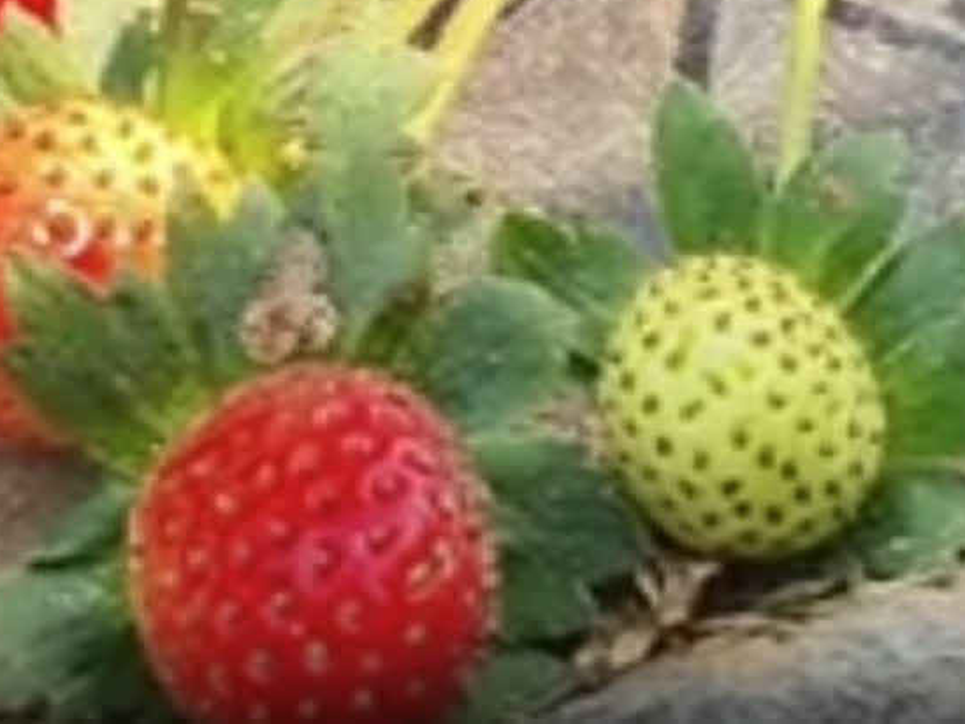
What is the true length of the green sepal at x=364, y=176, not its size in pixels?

0.9 inches

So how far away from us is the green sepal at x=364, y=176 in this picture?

30.9 inches

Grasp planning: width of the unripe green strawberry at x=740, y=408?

1.0 inches

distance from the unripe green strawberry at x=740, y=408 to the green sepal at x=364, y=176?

1.5 inches

